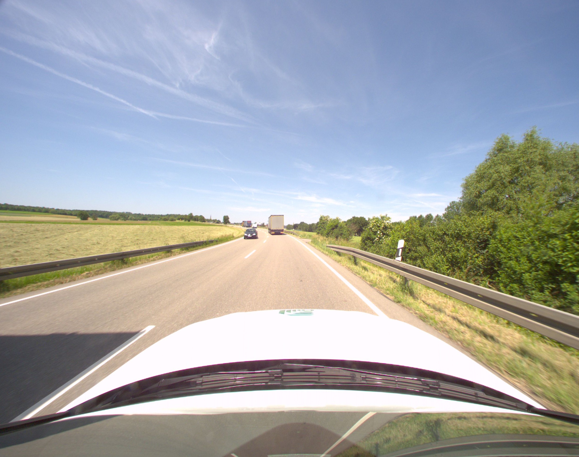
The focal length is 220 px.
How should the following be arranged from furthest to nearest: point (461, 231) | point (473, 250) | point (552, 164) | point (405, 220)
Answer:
1. point (552, 164)
2. point (405, 220)
3. point (461, 231)
4. point (473, 250)

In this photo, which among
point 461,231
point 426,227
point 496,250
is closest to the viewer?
point 496,250

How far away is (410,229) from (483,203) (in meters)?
20.0

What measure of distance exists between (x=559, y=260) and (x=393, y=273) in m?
3.99

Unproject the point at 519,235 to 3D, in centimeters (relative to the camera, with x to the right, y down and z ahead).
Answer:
(725, 25, 693)

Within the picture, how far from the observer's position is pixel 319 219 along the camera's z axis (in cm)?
3668

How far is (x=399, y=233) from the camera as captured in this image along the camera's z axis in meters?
13.8

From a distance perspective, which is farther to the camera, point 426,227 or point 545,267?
point 426,227

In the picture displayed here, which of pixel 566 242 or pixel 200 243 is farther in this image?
pixel 200 243

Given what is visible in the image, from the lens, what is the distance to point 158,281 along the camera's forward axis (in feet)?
21.1

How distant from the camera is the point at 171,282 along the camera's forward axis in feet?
20.6

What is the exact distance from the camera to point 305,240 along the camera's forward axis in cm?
2497

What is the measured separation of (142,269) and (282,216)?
34043mm

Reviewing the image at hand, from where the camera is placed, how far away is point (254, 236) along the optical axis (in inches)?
1226

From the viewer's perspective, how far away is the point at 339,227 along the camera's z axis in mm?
29525

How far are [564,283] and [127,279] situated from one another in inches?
469

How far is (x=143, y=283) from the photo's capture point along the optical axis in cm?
618

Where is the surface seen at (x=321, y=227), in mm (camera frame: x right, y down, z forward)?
(4470, -11, 35221)

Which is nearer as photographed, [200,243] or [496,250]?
[496,250]

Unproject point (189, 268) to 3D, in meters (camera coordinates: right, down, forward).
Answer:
(-4.06, 1.60, 8.42)

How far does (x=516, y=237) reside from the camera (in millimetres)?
7100

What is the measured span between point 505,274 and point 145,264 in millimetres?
13888

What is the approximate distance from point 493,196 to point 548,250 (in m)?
25.7
